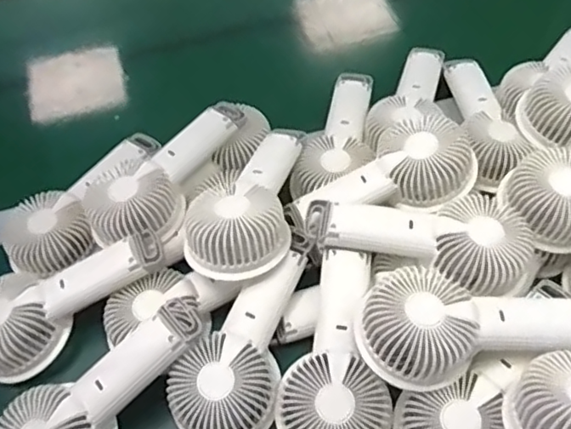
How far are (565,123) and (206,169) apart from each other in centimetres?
34.2

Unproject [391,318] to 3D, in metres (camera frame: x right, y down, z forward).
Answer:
(0.077, 0.076, 0.420)

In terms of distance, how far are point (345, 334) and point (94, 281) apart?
0.692 feet

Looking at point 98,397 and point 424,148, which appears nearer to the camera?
point 98,397

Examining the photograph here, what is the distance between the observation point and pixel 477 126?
0.58m

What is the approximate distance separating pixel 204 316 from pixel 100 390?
4.29 inches

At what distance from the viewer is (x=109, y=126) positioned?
2.601 feet

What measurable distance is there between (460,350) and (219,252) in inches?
7.71

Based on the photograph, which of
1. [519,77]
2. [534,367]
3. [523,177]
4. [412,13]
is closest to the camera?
[534,367]

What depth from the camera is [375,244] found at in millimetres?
470

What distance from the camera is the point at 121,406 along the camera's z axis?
17.06 inches

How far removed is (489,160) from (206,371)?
0.33 meters

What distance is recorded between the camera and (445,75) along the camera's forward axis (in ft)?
2.14

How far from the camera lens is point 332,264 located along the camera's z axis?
18.70 inches

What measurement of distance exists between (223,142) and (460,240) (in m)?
0.25

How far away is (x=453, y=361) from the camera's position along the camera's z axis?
41.1cm

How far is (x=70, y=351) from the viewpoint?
490mm

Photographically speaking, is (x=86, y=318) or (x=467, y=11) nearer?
(x=86, y=318)

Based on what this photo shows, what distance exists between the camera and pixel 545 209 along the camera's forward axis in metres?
0.48

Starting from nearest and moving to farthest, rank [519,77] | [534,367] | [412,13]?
[534,367]
[519,77]
[412,13]

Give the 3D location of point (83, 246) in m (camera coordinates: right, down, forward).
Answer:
(-0.190, 0.030, 0.544)

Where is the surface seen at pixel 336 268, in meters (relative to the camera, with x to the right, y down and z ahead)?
(0.041, 0.044, 0.472)

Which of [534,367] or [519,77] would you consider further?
[519,77]
